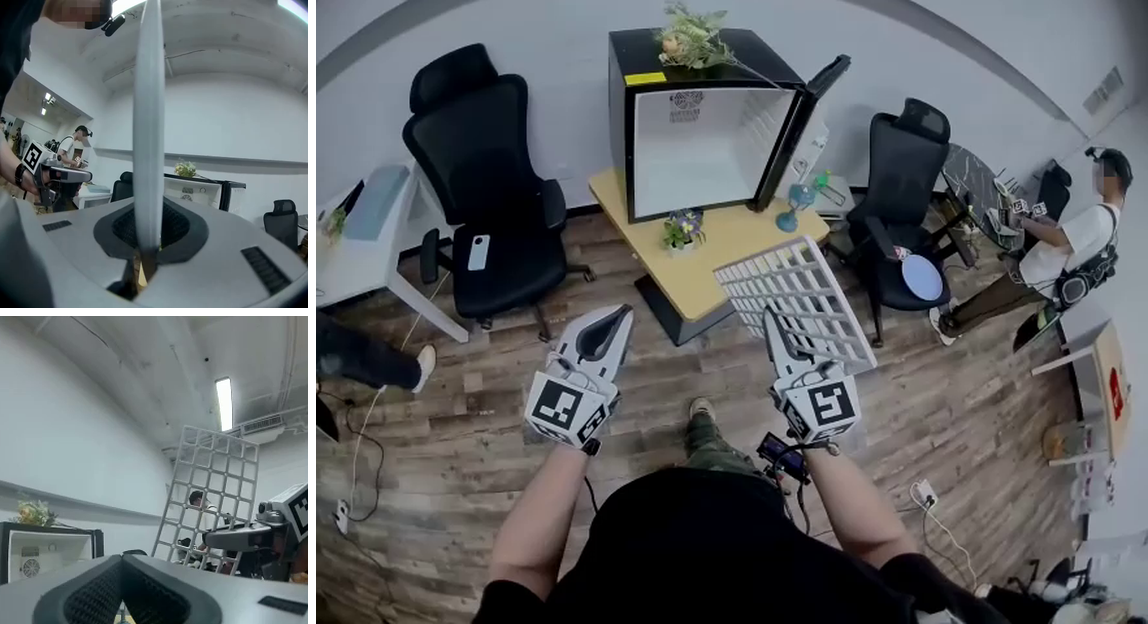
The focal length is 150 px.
Prompt: Measured from the camera, is the fridge at (37,550) farther than point (262,421)?
Response: No

Prompt: Measured from the camera, is point (14,350) farther than point (251,375)?
Response: No

Prompt: Measured from the camera, is point (265,473) farther than point (45,389)?
Response: Yes

